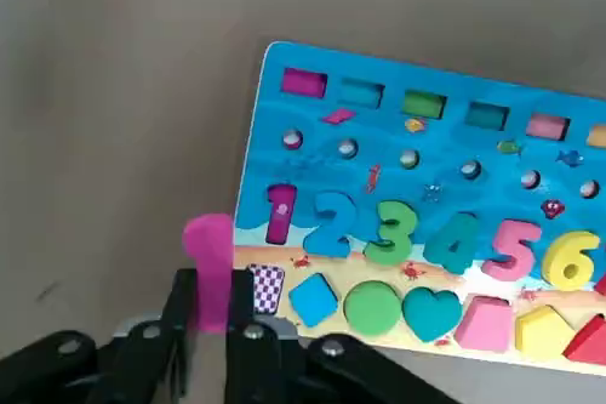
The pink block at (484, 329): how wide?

approximately 1.2 inches

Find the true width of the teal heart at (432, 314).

approximately 1.3 inches

